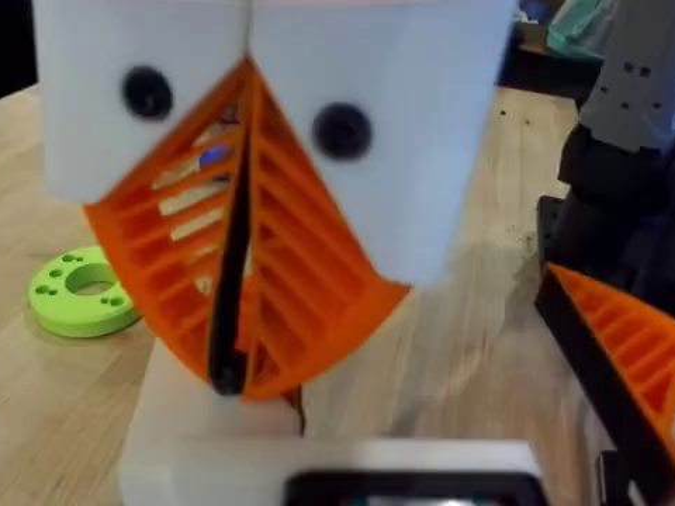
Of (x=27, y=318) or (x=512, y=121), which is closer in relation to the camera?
(x=27, y=318)

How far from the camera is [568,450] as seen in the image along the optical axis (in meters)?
0.335

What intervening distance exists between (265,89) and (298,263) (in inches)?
1.81

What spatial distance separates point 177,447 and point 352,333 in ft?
0.174

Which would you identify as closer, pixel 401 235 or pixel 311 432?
pixel 401 235

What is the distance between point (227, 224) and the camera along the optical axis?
5.07 inches

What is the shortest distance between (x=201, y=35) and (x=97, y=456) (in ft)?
0.878

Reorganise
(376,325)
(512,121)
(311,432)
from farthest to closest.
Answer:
(512,121)
(311,432)
(376,325)

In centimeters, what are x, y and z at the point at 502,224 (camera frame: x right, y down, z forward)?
(17.0, -3.0, 54.6)

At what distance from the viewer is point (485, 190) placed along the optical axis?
0.602 m

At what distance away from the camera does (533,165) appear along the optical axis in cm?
67.2

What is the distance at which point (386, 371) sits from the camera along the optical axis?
36.6 centimetres

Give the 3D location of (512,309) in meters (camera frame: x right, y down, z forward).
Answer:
(0.145, 0.048, 0.439)

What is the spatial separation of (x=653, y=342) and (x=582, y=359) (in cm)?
2.5

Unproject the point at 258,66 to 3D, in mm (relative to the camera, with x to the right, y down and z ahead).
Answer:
(-17, -39, 107)

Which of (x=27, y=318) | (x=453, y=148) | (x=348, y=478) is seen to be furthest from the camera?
(x=27, y=318)

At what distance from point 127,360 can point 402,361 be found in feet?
0.640

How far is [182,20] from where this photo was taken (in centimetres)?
10.5

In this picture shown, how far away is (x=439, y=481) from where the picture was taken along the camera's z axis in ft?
0.280

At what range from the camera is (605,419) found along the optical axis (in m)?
0.191

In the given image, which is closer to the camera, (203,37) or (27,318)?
(203,37)

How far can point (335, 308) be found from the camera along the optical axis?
0.139 meters

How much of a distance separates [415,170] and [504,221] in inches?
18.43
